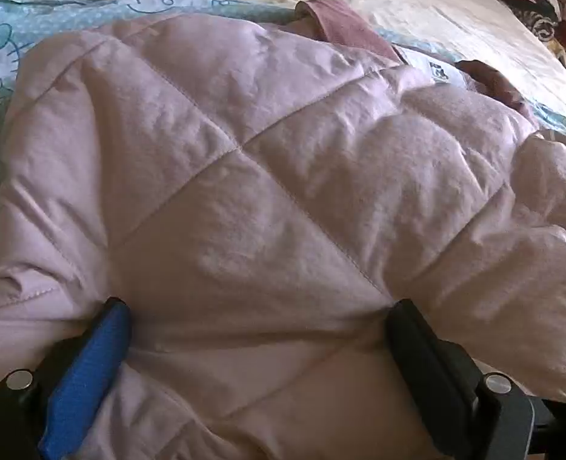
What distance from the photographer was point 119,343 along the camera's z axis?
0.289ft

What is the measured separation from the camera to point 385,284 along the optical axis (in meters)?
0.108

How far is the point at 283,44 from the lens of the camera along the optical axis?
13.7 cm

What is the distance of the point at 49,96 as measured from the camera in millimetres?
107

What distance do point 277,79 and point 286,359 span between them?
0.094 meters

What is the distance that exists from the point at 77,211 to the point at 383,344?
96mm

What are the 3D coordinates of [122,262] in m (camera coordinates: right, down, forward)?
(-0.045, 0.009, 0.098)

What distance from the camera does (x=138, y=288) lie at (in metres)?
0.096

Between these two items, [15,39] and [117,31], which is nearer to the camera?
[117,31]

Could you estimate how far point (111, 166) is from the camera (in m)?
0.105

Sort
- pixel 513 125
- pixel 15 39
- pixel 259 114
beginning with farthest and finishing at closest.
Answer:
pixel 15 39
pixel 513 125
pixel 259 114

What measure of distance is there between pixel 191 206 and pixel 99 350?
47mm

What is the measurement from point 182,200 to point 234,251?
22 mm

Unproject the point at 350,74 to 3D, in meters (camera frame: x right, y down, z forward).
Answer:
(0.028, -0.062, 0.138)

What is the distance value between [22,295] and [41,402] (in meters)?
0.034

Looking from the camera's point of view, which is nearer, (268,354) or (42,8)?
(268,354)

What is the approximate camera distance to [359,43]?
212 millimetres

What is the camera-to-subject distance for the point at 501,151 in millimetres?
144

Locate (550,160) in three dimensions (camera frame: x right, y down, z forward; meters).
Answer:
(0.133, -0.032, 0.147)

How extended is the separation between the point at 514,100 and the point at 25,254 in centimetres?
35.8

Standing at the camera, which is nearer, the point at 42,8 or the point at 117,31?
the point at 117,31

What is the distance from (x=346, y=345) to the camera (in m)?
0.099

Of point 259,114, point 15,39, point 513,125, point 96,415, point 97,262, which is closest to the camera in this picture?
point 96,415
